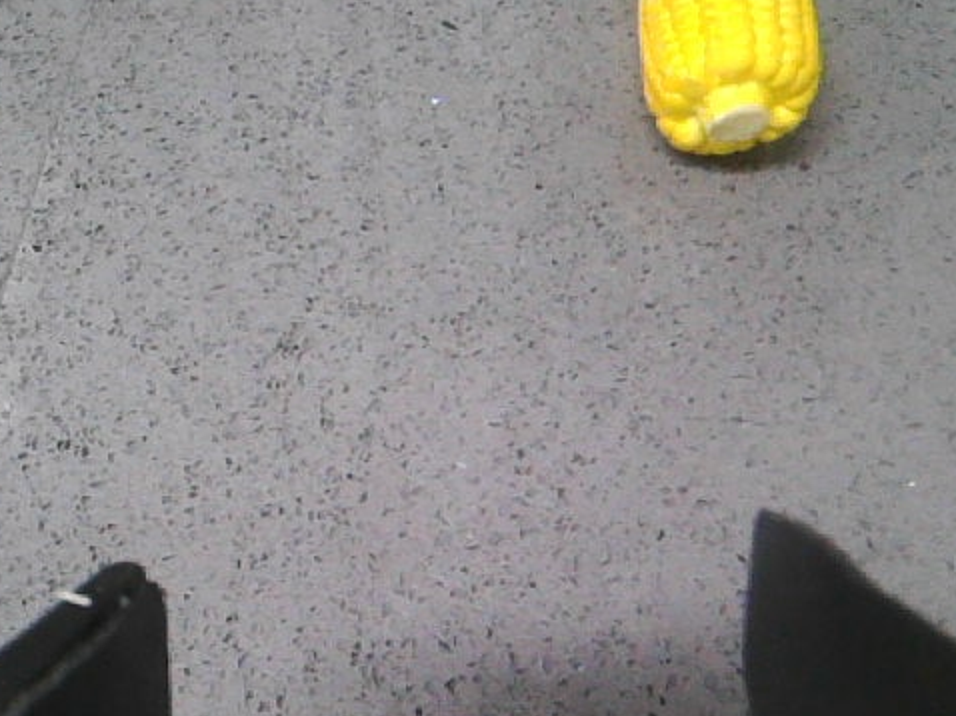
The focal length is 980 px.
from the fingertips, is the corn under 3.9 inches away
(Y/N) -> N
